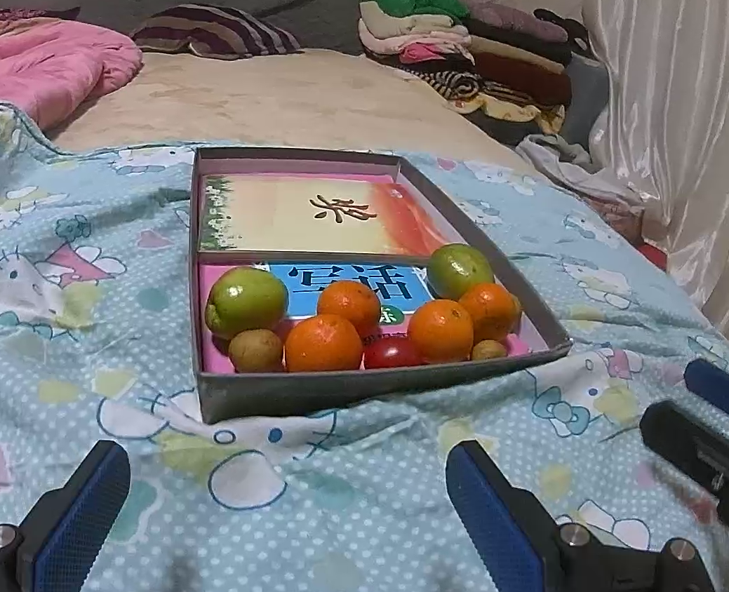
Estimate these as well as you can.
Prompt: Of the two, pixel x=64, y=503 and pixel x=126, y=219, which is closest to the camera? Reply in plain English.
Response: Of pixel x=64, y=503 and pixel x=126, y=219, nearest the camera position is pixel x=64, y=503.

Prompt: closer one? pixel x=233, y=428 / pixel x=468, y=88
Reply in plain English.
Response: Depth-wise, of pixel x=233, y=428 and pixel x=468, y=88, the nearer is pixel x=233, y=428.

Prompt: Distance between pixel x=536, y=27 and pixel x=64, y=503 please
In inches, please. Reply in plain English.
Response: The estimated distance from pixel x=64, y=503 to pixel x=536, y=27 is 82.6 inches.

